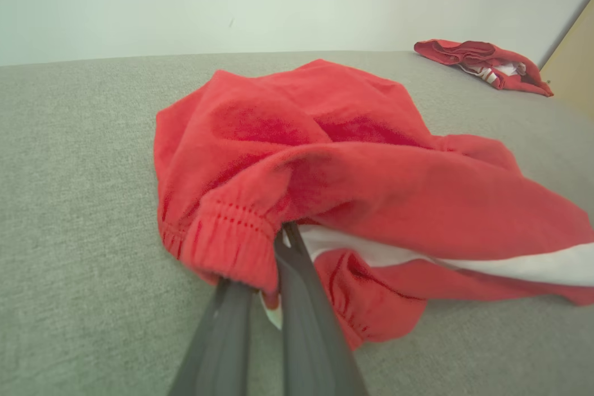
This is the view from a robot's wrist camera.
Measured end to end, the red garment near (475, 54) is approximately 226 millimetres.
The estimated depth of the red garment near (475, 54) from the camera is 412 millimetres.
